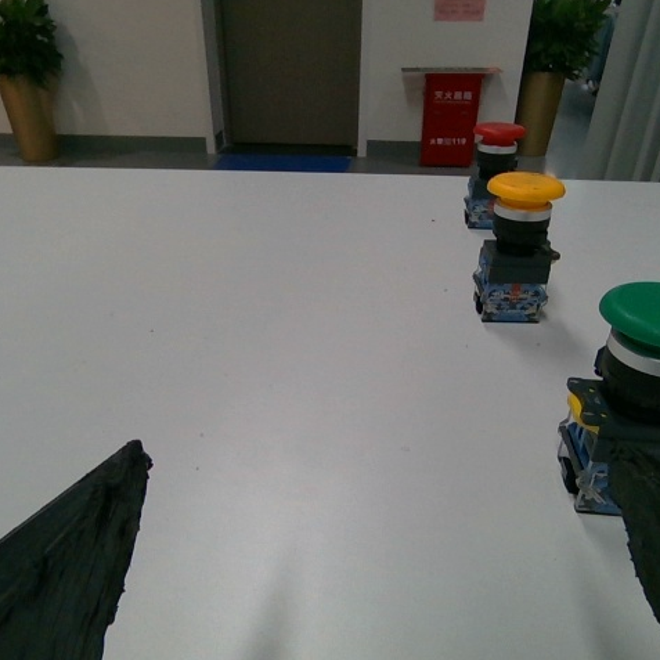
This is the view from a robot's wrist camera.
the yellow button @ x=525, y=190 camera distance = 10.5 in.
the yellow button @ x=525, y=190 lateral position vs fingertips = 3.5 in to the right.
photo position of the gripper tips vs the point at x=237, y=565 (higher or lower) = Higher.
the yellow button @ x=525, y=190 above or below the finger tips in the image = Above.
